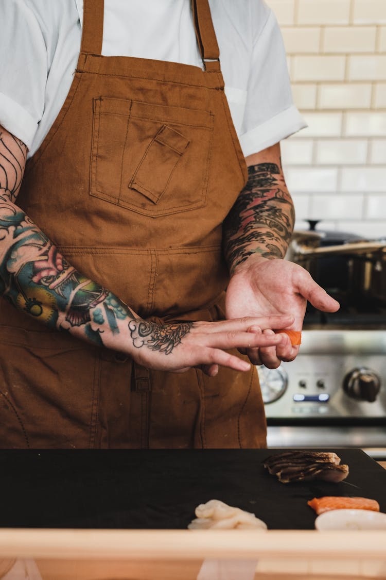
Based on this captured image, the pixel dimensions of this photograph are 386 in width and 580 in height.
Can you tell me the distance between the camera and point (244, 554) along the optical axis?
0.35m

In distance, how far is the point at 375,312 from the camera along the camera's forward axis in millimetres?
1863

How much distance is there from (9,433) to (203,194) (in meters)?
0.57

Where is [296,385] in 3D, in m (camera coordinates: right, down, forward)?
(0.28, 0.26, 1.68)

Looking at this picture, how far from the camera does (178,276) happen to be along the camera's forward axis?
1157 millimetres

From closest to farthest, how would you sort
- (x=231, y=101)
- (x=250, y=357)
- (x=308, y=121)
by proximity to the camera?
(x=250, y=357) < (x=231, y=101) < (x=308, y=121)

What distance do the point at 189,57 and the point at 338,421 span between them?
1058mm

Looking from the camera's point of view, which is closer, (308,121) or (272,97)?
(272,97)

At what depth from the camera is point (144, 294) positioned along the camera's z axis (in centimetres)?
112

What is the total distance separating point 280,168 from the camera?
136 centimetres

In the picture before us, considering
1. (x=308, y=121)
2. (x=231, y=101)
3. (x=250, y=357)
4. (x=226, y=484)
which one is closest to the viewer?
(x=226, y=484)

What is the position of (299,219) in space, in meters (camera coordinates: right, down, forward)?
(0.39, -0.26, 2.26)

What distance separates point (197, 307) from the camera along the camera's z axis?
1219 mm

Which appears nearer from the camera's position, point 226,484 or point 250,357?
point 226,484

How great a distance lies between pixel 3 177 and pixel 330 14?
5.20ft

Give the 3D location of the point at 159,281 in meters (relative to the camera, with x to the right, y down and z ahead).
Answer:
(-0.06, -0.02, 1.13)

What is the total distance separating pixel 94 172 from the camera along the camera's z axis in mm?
1095

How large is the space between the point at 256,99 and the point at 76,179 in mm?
442

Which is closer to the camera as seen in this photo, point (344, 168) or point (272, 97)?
point (272, 97)

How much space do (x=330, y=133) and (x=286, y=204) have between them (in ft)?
3.46

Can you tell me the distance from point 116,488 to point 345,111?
180cm

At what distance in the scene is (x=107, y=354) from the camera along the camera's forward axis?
1.12 meters
